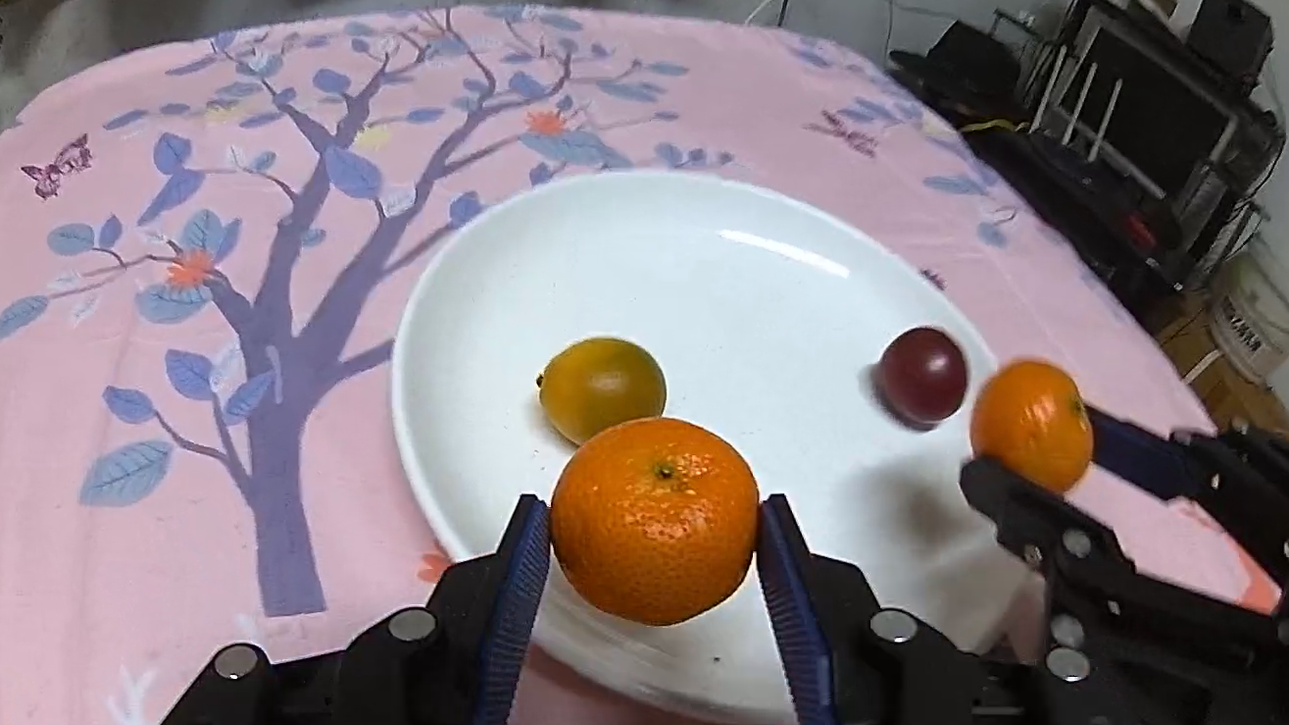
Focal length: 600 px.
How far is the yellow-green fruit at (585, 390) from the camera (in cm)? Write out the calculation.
Real span ~ 4.0 cm
Edges: (542, 407), (658, 364)
Span in the image = sqrt((658 - 542)**2 + (407 - 364)**2) = 124 px
Distance = focal length * real span / span in the image = 600 * 4.0 / 124 = 19.4 cm
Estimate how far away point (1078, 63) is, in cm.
106.0
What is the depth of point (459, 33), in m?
0.430
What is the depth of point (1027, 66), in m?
1.021
